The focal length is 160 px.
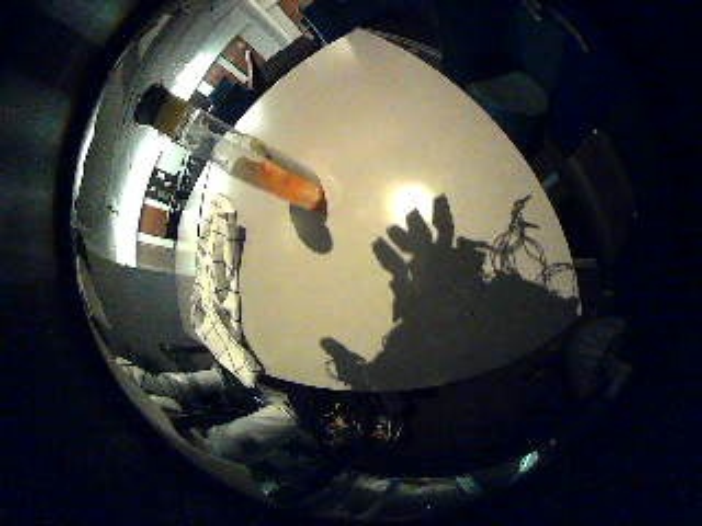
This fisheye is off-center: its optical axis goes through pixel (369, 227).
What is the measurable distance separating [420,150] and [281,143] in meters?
0.273

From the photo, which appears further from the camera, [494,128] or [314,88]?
[314,88]

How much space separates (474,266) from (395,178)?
117mm

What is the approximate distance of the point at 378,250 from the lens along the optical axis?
0.164 metres

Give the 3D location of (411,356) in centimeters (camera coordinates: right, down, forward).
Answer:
(3.5, 12.6, 12.9)

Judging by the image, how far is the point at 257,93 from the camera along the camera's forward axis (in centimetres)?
104.3

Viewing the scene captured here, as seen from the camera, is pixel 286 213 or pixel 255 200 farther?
pixel 255 200

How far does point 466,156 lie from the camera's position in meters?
0.150

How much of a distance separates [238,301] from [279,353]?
0.133 metres

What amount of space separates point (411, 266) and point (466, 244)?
5.4 centimetres

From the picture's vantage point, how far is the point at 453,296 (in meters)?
0.129

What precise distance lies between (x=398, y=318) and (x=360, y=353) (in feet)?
0.199

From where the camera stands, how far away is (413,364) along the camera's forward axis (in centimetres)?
12.6

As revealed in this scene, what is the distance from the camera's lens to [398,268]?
153 mm

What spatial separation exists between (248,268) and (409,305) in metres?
0.273

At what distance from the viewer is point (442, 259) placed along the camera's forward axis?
0.140m

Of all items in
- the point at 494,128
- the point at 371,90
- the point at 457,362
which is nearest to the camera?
the point at 457,362

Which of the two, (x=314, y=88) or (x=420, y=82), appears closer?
(x=420, y=82)

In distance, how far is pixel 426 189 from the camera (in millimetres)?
159

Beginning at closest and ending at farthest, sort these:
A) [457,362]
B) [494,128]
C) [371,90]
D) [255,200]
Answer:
[457,362] < [494,128] < [371,90] < [255,200]

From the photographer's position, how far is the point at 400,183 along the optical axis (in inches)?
6.73

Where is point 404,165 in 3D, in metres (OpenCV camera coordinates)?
(0.032, -0.065, 0.173)

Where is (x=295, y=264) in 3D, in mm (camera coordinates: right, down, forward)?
(-105, 52, 201)
